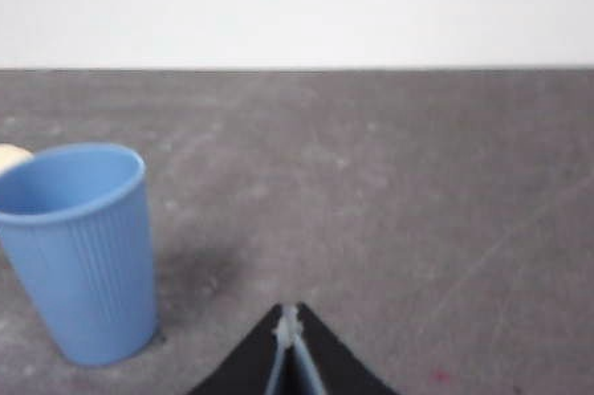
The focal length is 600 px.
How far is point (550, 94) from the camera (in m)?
0.633
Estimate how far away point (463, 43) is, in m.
0.720
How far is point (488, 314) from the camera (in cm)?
34.8
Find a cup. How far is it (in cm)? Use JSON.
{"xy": [78, 249], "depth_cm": 26.3}
